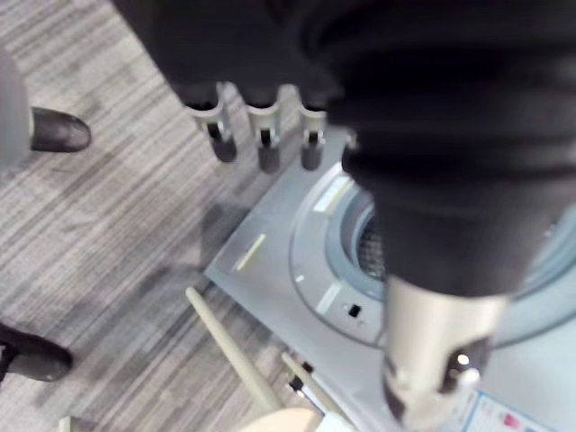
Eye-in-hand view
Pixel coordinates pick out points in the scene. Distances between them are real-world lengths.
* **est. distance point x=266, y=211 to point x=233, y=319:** 12.5 inches
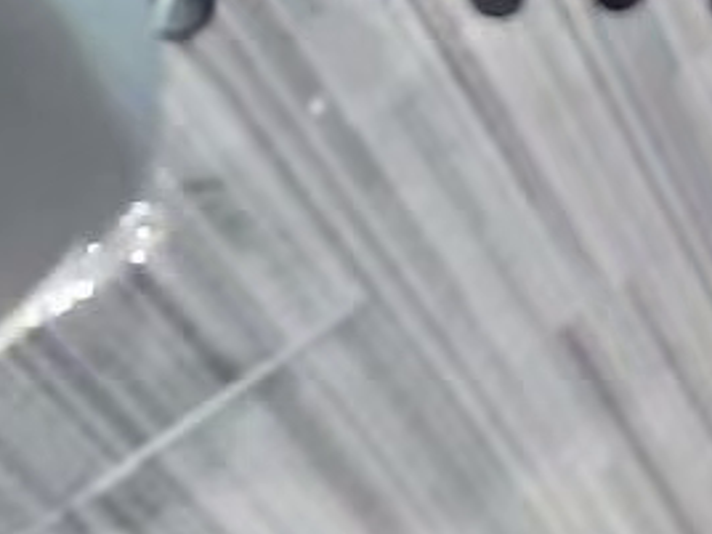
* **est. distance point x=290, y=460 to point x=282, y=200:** 8.2 inches
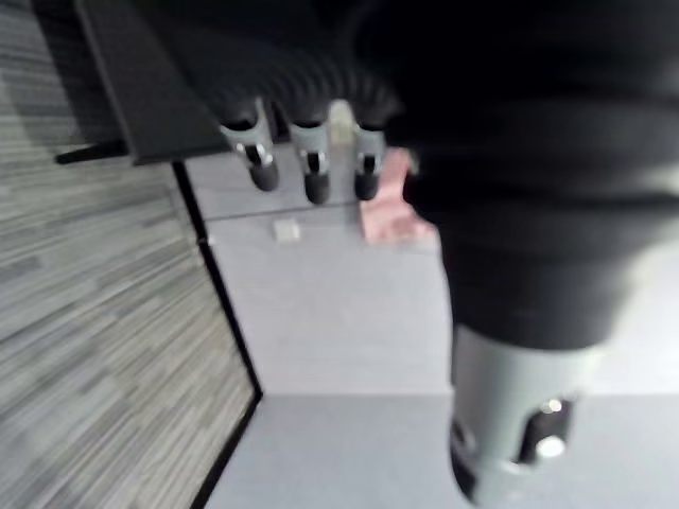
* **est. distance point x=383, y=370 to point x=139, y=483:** 35.3 inches
